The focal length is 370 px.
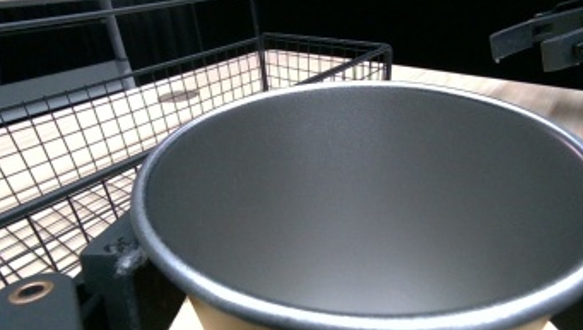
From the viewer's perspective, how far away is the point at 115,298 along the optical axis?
67mm

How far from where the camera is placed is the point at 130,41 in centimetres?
224.0

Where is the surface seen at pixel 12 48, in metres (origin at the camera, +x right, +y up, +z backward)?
(-1.251, 0.523, -1.766)

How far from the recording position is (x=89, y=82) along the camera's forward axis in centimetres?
193.8

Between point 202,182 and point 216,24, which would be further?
point 216,24

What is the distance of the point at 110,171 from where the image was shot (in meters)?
0.141

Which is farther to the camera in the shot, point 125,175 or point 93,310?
point 125,175

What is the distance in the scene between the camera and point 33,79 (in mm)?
1774

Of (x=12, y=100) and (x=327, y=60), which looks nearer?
(x=327, y=60)

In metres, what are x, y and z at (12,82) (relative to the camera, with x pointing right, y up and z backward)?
(-1.280, 0.377, -1.804)

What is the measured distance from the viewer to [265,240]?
95 mm

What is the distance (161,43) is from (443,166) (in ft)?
8.370

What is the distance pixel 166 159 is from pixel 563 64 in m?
0.309

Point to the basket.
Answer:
[58,163]

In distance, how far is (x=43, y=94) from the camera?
5.960ft

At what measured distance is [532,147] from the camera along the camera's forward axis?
0.220 ft

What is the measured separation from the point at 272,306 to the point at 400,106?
0.064m

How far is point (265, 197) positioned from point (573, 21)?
1.195 ft
